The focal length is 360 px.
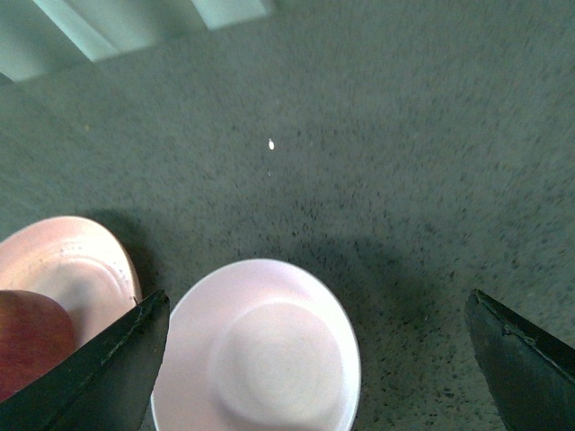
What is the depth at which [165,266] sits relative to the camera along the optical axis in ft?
0.94

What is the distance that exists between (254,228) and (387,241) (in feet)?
0.33

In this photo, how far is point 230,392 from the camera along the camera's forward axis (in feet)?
0.73

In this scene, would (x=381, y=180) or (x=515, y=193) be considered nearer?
(x=515, y=193)

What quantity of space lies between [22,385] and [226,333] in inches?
5.29

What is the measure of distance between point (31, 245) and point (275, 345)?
0.25 meters

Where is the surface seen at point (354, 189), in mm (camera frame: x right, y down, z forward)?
(49, -22, 261)

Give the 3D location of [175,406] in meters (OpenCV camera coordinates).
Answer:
(-0.064, 0.106, 0.202)

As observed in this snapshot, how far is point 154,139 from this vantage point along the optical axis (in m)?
0.37

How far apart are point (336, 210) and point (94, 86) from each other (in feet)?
1.26

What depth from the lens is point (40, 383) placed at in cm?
6.5

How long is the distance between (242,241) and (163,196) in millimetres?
101

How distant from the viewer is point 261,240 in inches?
10.55

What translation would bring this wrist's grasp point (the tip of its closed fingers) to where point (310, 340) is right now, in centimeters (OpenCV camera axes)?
(0.6, 5.1, 11.7)

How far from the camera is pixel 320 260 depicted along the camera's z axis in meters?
0.24

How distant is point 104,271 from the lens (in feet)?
0.97

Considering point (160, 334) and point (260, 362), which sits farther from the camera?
point (260, 362)

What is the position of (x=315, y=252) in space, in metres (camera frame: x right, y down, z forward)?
(0.019, 0.023, 0.249)

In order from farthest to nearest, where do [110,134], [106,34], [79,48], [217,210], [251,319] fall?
[79,48], [106,34], [110,134], [217,210], [251,319]

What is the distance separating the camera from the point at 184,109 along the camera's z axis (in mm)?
374

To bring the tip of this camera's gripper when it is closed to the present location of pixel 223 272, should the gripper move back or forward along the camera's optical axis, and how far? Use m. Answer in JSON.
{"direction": "forward", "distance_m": 0.116}

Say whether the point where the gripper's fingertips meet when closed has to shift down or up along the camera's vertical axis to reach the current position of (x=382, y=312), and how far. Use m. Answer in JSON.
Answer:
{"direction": "down", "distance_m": 0.033}

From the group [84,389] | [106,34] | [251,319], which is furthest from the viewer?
[106,34]

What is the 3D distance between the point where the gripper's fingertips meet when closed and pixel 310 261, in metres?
0.15

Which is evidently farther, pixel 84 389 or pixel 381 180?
pixel 381 180

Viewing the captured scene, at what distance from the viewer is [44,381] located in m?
0.07
